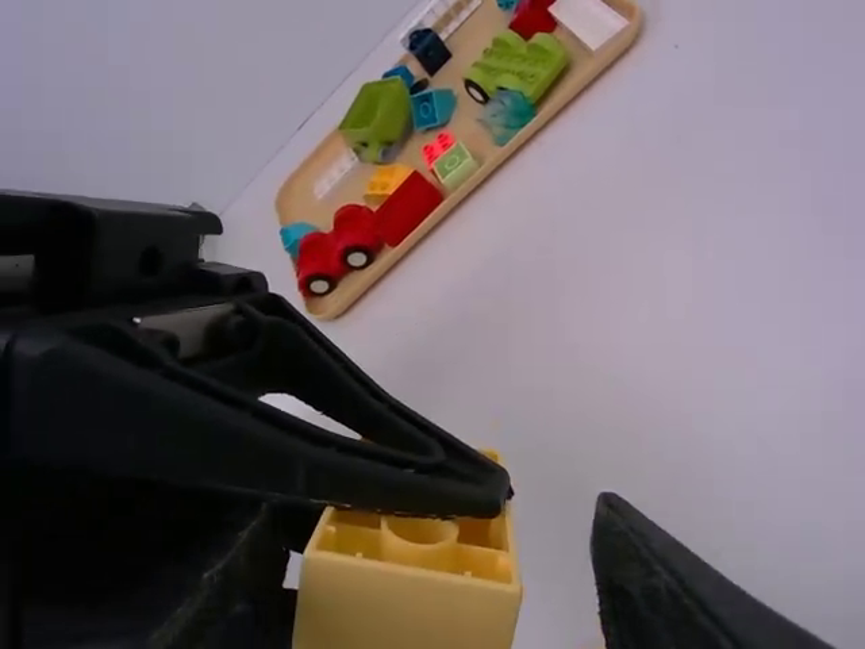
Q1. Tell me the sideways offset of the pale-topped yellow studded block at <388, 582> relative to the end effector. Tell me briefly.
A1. Close to 7 mm to the left.

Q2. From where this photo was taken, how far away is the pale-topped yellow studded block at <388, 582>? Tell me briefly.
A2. Looks like 78 mm.

